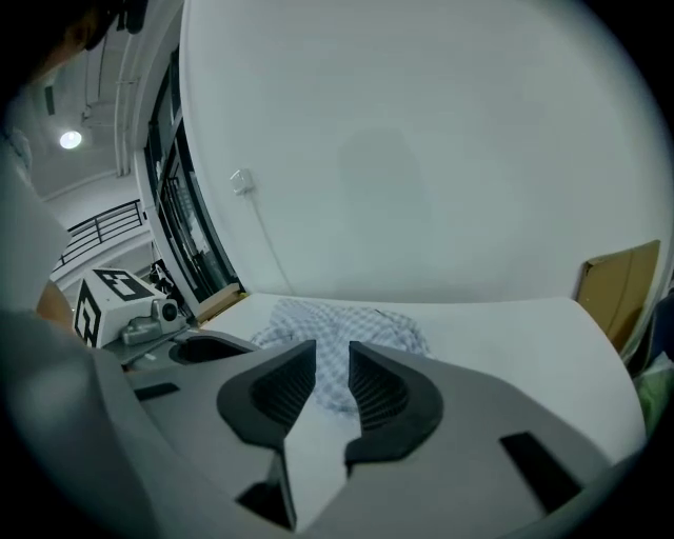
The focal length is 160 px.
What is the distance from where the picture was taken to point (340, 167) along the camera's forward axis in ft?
1.25

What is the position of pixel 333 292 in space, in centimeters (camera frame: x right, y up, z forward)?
(-0.4, -9.7, 57.4)

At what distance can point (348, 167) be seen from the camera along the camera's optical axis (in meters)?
0.37

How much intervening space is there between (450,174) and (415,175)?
80 millimetres

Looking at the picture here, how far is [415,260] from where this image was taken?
40.0 centimetres

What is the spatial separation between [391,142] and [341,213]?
0.22m

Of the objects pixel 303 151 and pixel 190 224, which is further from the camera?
pixel 190 224

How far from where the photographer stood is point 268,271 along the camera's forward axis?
27.77 inches

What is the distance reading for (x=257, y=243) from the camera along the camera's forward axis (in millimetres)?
657

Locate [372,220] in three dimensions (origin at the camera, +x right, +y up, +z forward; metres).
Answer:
(0.101, 0.120, 0.408)

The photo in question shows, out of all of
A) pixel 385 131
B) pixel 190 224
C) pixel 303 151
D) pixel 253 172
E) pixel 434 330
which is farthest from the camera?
pixel 190 224

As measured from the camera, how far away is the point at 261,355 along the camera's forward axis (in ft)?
0.26

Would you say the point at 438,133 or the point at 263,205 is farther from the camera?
the point at 263,205

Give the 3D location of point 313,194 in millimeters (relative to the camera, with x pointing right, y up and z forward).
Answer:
(-63, 213, 449)

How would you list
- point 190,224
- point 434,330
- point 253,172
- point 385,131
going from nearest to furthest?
point 434,330, point 385,131, point 253,172, point 190,224

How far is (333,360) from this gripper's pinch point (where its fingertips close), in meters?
0.18

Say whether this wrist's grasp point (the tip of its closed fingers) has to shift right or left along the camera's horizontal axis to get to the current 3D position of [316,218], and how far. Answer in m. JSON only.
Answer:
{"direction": "left", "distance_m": 0.049}

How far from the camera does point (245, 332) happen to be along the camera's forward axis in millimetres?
439

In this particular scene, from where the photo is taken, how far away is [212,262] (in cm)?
175.3

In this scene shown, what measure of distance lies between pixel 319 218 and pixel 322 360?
15.06 inches

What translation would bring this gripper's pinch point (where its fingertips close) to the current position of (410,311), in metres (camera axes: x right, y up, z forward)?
(0.163, -0.041, 0.195)

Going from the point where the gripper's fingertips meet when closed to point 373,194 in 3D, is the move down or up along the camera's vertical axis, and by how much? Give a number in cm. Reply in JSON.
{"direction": "up", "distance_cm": 23.4}

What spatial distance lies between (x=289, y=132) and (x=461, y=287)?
67.5 centimetres

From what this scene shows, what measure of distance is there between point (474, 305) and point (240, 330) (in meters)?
0.63

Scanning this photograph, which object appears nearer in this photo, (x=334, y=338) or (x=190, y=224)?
(x=334, y=338)

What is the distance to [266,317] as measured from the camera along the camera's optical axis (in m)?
0.49

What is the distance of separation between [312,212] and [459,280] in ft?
1.54
